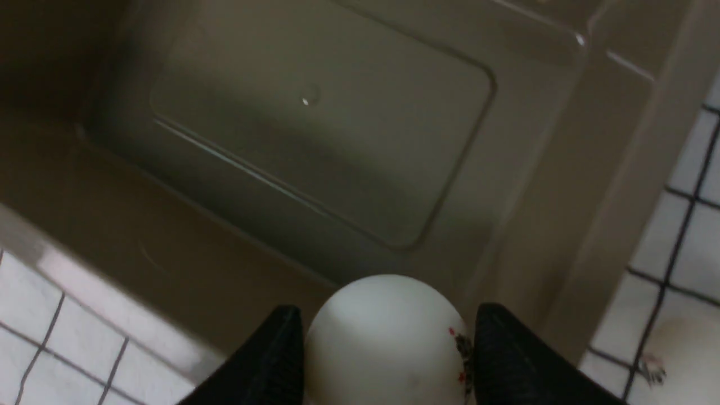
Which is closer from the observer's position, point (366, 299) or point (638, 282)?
point (366, 299)

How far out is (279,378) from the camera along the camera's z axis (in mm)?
94

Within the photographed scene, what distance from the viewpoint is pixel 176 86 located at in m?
0.283

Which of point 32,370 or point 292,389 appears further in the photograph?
point 32,370

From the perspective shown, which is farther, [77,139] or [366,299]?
[77,139]

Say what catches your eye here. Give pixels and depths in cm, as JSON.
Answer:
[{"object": "ball", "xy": [388, 338], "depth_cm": 10.3}]

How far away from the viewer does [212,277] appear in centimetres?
22.4

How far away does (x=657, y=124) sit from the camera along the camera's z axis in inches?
6.42

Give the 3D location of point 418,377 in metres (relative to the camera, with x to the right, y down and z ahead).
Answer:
(0.009, 0.033, 0.101)

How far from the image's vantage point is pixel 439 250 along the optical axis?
246mm

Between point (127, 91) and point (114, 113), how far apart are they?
0.046 ft

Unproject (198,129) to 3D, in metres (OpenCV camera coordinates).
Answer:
(-0.094, -0.045, 0.278)

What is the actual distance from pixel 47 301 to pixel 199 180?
4.45 inches

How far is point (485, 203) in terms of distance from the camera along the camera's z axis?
0.800 feet

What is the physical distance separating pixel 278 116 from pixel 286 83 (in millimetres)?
18

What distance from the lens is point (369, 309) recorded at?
108mm

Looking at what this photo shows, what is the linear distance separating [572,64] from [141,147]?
228mm

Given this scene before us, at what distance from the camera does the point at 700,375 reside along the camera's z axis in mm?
219
